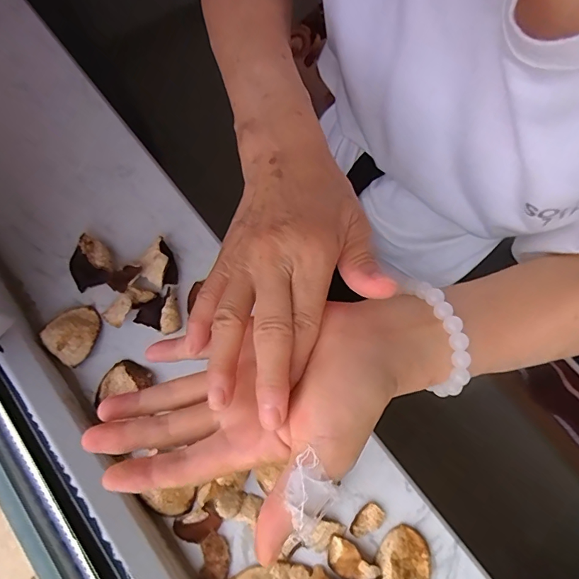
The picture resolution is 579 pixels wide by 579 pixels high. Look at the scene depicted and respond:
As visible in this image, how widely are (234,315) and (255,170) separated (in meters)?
0.09

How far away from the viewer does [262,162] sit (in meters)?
0.25

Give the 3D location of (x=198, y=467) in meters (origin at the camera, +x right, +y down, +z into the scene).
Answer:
(-0.045, 0.088, 0.210)

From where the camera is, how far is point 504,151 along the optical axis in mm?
261

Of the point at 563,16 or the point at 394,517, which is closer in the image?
the point at 563,16

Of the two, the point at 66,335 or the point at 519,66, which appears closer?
the point at 519,66

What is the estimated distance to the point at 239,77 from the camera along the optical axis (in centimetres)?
27.6

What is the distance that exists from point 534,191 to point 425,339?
11.2 cm

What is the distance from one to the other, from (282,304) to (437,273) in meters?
0.26

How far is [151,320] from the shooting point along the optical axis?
0.33 meters

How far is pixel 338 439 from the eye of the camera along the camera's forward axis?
0.19m

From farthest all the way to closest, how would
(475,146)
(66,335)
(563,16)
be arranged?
(66,335) > (475,146) > (563,16)

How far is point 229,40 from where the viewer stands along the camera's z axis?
0.29 meters

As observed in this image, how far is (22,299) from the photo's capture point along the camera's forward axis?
0.34 m

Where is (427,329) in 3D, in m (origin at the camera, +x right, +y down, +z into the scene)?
(0.076, 0.022, 0.233)

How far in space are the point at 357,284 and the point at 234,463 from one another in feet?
0.36

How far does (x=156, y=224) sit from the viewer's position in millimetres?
362

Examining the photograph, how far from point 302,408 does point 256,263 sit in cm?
7.6

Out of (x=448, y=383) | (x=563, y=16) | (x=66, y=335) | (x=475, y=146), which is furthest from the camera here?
(x=66, y=335)

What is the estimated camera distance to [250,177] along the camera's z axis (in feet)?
0.85

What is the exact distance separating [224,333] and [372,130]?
20.9 centimetres

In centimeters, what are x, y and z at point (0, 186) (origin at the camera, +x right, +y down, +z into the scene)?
(-25.7, -9.1, 37.7)

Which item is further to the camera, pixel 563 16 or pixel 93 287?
pixel 93 287
